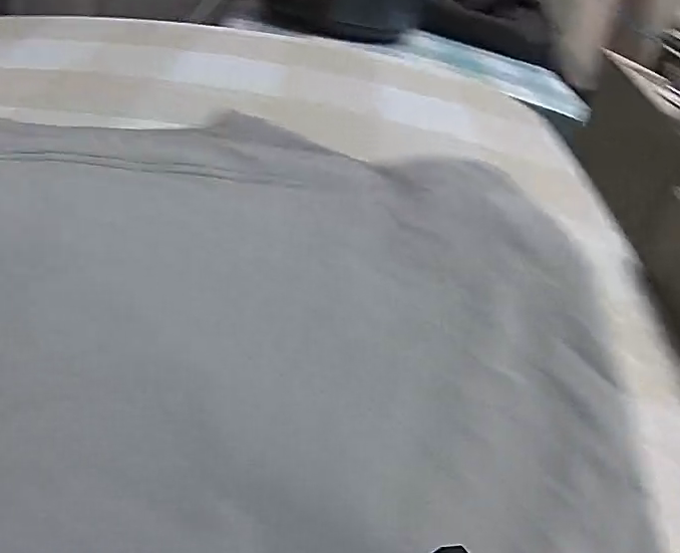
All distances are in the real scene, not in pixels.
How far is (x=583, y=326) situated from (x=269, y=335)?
148mm

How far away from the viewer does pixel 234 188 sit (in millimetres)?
288

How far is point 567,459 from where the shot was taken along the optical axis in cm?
19.9

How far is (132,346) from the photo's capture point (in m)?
0.193

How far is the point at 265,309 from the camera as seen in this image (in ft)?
0.732

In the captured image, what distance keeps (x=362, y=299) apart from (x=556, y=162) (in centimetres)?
28.8

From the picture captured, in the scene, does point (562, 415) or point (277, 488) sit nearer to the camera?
point (277, 488)

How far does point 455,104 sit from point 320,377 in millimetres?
360

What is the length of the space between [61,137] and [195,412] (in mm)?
200

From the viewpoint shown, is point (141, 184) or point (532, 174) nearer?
point (141, 184)

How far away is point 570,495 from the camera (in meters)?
0.187

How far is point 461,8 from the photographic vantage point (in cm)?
119.0

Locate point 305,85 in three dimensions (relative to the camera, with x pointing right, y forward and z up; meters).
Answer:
(-0.020, 0.445, 0.142)

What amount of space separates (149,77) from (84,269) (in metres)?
0.230

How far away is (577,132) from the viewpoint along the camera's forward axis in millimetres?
858

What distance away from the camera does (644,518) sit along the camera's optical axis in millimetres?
197

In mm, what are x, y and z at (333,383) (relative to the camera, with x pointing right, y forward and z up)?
(-2, 200, -35)

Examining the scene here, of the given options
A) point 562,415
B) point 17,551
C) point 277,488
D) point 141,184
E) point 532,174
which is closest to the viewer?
point 17,551

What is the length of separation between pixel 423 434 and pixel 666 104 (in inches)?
22.54

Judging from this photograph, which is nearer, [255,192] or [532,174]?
[255,192]

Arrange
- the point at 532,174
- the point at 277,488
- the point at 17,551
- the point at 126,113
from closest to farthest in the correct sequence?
the point at 17,551 → the point at 277,488 → the point at 126,113 → the point at 532,174

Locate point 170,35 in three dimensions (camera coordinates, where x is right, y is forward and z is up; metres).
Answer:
(-0.136, 0.499, 0.217)

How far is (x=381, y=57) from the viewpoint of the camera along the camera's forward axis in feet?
1.840
